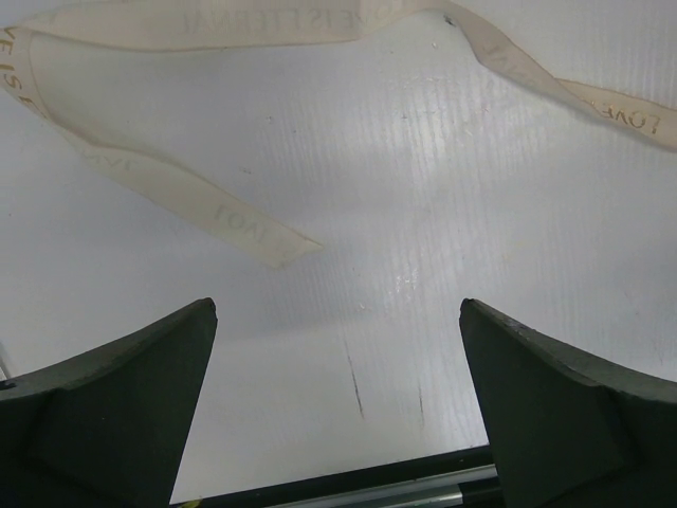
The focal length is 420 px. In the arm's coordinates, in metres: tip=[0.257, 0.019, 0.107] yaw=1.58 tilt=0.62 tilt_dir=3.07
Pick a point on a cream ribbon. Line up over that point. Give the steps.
Cream ribbon: pixel (142, 25)
Where the gripper would land: (328, 245)
Error right in the picture: about -0.092 m
Error up in the picture: about 0.114 m
Picture right, in the arm's axes = (cos(yaw), sin(yaw)) = (cos(1.58), sin(1.58)) = (-0.009, 1.000)
Picture up, in the arm's axes = (-sin(yaw), cos(yaw)) = (-1.000, -0.009)
Move = error right * picture right + error up * picture up = -0.092 * (-0.009, 1.000) + 0.114 * (-1.000, -0.009) = (-0.113, -0.093) m
New position = tip + move = (0.257, 0.019) + (-0.113, -0.093) = (0.144, -0.074) m
Distance to move = sqrt((-0.113)^2 + (-0.093)^2) = 0.146 m
Lined up already (within 0.02 m)? 0.146 >= 0.02, so no
